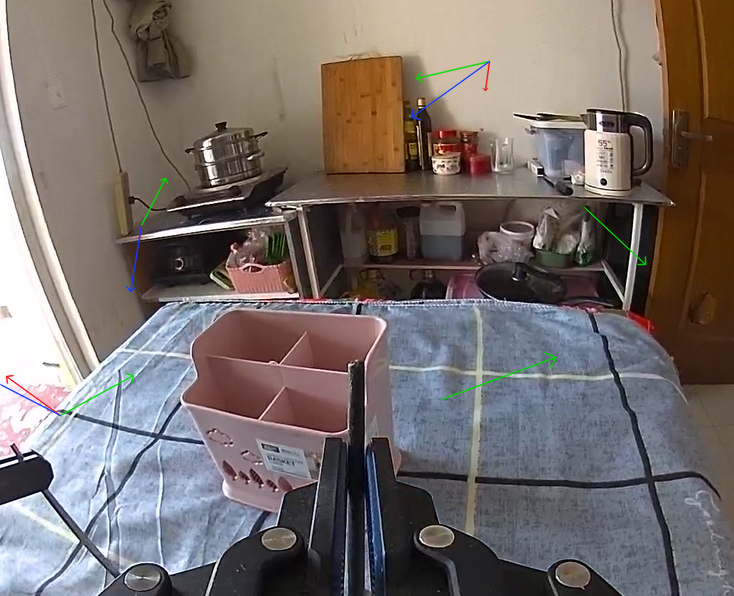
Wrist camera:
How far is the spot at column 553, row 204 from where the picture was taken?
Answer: 1.31 metres
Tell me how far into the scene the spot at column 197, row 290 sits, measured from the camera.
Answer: 1.54 metres
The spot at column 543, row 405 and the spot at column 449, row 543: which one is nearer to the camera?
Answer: The spot at column 449, row 543
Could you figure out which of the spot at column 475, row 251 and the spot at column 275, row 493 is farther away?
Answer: The spot at column 475, row 251
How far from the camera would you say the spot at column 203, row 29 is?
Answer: 1.50 metres
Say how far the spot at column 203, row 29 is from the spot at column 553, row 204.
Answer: 1.53 metres
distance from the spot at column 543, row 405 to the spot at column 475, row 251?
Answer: 1.24 metres
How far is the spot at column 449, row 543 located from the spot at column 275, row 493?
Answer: 0.29 metres
